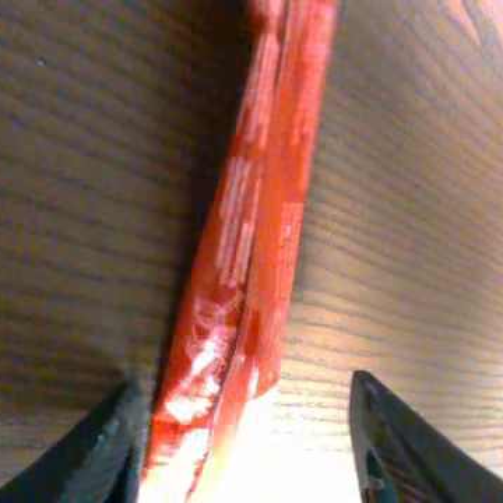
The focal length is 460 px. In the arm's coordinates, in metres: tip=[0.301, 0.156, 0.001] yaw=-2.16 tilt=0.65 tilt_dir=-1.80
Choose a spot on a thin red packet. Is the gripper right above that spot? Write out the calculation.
Thin red packet: pixel (243, 252)
Spot straight below the gripper: (226, 412)
Offset right in the picture ≈ 0.003 m
Offset up in the picture ≈ 0.035 m
Picture right, in the arm's axes = (cos(yaw), sin(yaw)) = (cos(-2.16), sin(-2.16)) = (-0.556, -0.831)
Picture up, in the arm's axes = (-sin(yaw), cos(yaw)) = (0.831, -0.556)
Move = offset right × picture right + offset up × picture up = 0.003 × (-0.556, -0.831) + 0.035 × (0.831, -0.556) = (0.027, -0.022) m
Target = tip + move = (0.301, 0.156) + (0.027, -0.022) = (0.328, 0.134) m
Length of the move = √(0.027² + (-0.022)²) = 0.035 m
Lined up (within 0.02 m)? 0.035 ≥ 0.02, so no
